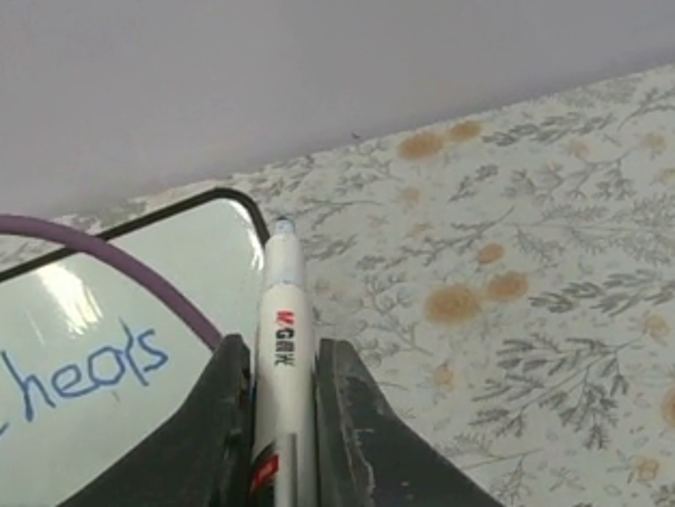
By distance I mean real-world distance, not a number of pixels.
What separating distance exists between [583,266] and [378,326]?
149mm

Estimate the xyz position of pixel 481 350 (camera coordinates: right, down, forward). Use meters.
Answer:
(0.095, 0.065, 0.626)

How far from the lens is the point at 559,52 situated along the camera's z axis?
807 mm

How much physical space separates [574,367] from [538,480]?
8.4cm

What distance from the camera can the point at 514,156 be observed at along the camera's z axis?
772 mm

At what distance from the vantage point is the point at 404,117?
84.7 cm

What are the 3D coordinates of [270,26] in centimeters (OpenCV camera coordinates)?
(-5.7, -19.1, 78.6)

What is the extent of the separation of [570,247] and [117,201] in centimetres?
44.1

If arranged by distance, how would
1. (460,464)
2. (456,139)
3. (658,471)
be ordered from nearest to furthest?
(658,471) → (460,464) → (456,139)

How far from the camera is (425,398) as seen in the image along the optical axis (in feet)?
2.003

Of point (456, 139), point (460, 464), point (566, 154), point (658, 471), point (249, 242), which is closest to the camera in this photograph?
point (249, 242)

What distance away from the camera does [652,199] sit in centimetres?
69.0

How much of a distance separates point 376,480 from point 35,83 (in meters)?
0.793

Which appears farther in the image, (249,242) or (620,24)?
(620,24)

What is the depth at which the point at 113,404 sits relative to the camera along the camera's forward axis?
1.633 ft

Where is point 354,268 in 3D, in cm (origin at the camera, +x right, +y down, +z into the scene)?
(1.2, 1.2, 72.5)

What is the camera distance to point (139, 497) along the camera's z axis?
3.25 inches

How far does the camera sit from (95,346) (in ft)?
1.626

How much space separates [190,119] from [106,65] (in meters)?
0.089

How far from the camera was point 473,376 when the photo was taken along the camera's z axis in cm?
61.1

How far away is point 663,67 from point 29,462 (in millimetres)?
604

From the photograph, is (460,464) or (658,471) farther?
(460,464)

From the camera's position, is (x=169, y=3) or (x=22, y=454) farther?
(x=169, y=3)
